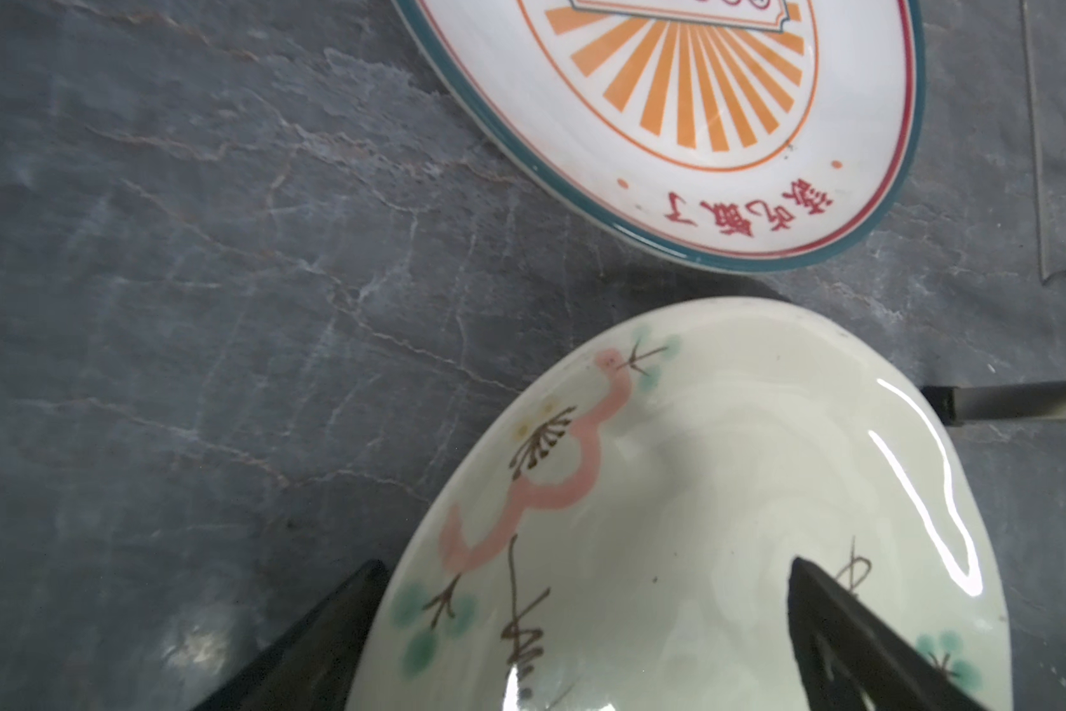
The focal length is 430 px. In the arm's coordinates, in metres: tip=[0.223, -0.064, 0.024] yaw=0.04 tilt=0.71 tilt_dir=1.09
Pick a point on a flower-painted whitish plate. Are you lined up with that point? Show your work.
Flower-painted whitish plate: at (725, 442)
Where the gripper would land if lowered vertically: (573, 567)
Gap right in the image ≈ 0.045 m
Gap up in the image ≈ 0.025 m
Image right, in the arm's axes = (cos(yaw), sin(yaw)) = (cos(0.04), sin(0.04)) = (0.999, 0.040)
Image up, in the arm's axes = (-sin(yaw), cos(yaw)) = (-0.040, 0.999)
Move = gap right × image right + gap up × image up = 0.045 × (0.999, 0.040) + 0.025 × (-0.040, 0.999) = (0.044, 0.027) m
Target = tip + move = (0.223, -0.064) + (0.044, 0.027) = (0.267, -0.037) m
Length of the move = √(0.044² + 0.027²) = 0.052 m
Lined up (within 0.02 m)? 0.052 ≥ 0.02, so no
